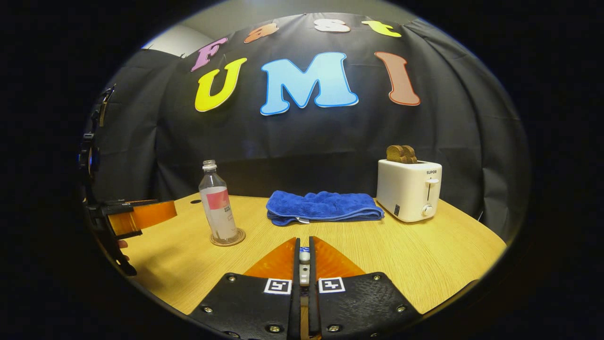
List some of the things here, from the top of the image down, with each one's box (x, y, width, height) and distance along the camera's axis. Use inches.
- colorful letter sign: [260, 52, 99, 63], 18.6 in
- colorful letter sign: [194, 58, 53, 54], 21.8 in
- white toaster: [377, 159, 65, 63], 11.2 in
- clear plastic bottle: [199, 160, 39, 84], 9.9 in
- blue towel: [266, 190, 119, 36], 16.1 in

